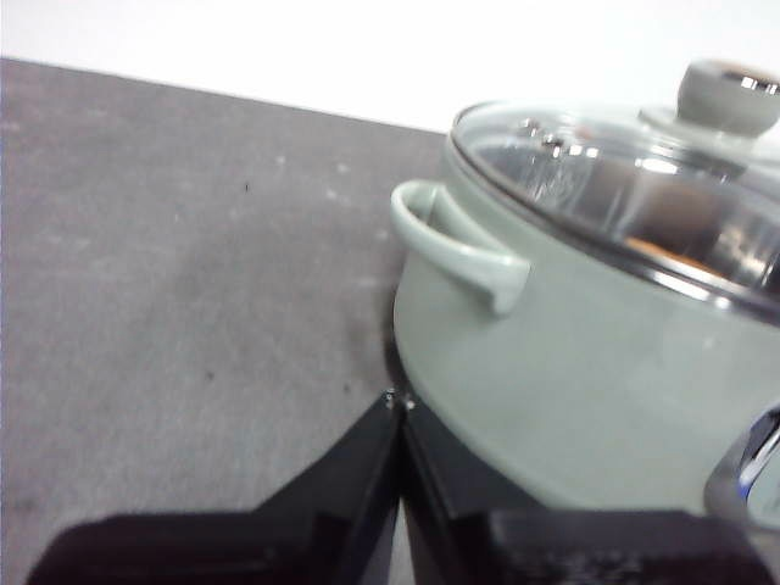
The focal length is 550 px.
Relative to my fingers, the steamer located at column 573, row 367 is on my right.
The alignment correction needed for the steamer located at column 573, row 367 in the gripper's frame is 7 centimetres right and 3 centimetres down.
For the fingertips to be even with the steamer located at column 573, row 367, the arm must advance 7 centimetres.
